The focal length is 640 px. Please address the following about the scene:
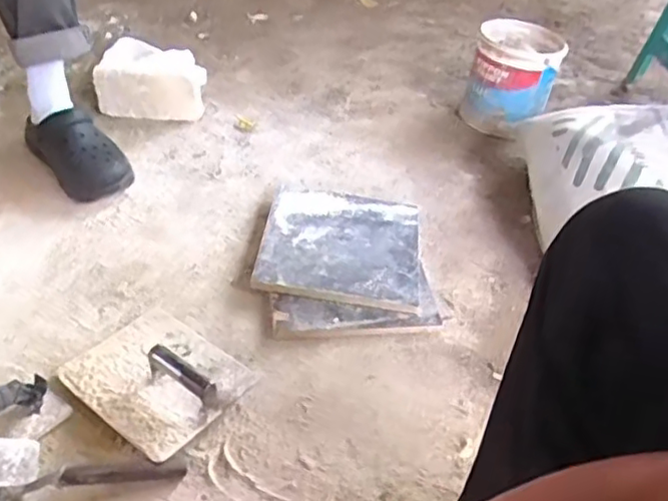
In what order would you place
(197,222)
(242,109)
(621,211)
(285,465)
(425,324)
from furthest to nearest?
(242,109)
(197,222)
(425,324)
(285,465)
(621,211)

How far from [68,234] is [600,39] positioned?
5.115 ft

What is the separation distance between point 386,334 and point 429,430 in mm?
157

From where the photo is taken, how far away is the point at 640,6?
2152mm

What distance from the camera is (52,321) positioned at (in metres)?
0.867

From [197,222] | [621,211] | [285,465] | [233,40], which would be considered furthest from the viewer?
[233,40]

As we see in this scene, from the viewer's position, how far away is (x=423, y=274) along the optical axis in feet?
3.254

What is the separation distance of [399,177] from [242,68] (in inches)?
17.50

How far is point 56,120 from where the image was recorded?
104.5cm

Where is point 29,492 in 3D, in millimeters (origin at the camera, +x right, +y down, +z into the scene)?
(-327, 260, 689)

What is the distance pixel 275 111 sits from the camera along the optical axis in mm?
1284

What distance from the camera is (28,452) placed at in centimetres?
71.9

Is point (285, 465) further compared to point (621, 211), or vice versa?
point (285, 465)

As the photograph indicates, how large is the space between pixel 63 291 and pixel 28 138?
13.11 inches

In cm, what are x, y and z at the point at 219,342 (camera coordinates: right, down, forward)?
(-15.4, 12.4, 86.2)

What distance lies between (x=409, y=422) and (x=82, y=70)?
102.1cm

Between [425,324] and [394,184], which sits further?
[394,184]

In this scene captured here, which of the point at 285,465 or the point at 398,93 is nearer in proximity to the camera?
the point at 285,465

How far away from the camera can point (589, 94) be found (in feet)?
5.202

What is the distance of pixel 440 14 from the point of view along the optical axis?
1.710m

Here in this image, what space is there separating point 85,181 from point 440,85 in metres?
0.807

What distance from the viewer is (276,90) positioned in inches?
53.28

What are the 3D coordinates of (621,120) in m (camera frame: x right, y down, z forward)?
(0.472, -0.213, 1.038)
